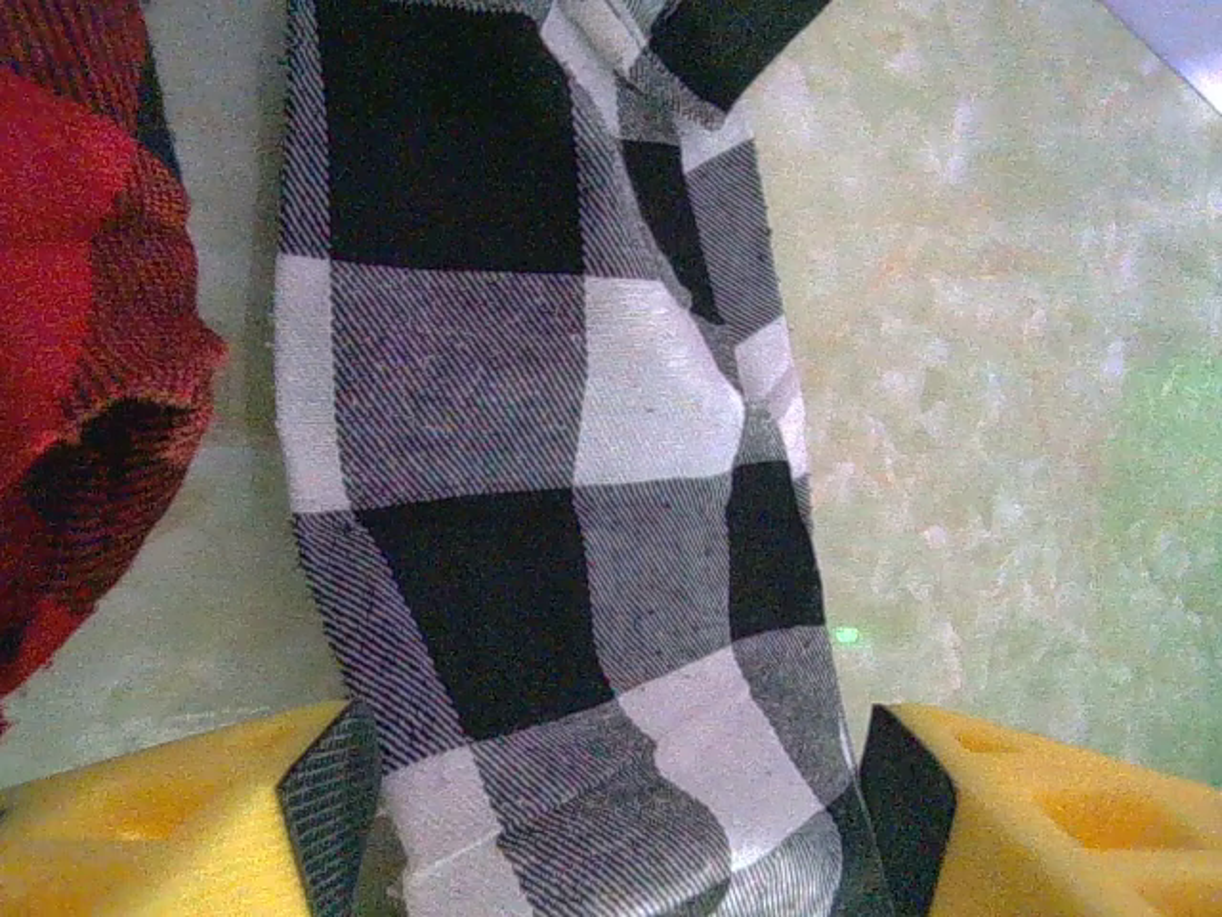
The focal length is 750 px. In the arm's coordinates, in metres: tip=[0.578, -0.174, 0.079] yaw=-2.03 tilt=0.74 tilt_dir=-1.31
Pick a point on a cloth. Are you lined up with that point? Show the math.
Cloth: pixel (468, 170)
Spot straight below the gripper: (517, 636)
Offset right in the image ≈ -0.006 m
Offset up in the image ≈ 0.074 m
Image right, in the arm's axes = (cos(yaw), sin(yaw)) = (cos(-2.03), sin(-2.03)) = (-0.443, -0.896)
Image up, in the arm's axes = (-sin(yaw), cos(yaw)) = (0.896, -0.443)
Move = offset right × image right + offset up × image up = -0.006 × (-0.443, -0.896) + 0.074 × (0.896, -0.443) = (0.069, -0.027) m
Target = tip + move = (0.578, -0.174) + (0.069, -0.027) = (0.647, -0.201) m
Distance to move = √(0.069² + (-0.027)²) = 0.074 m
Lined up (within 0.02 m)? 0.074 ≥ 0.02, so no
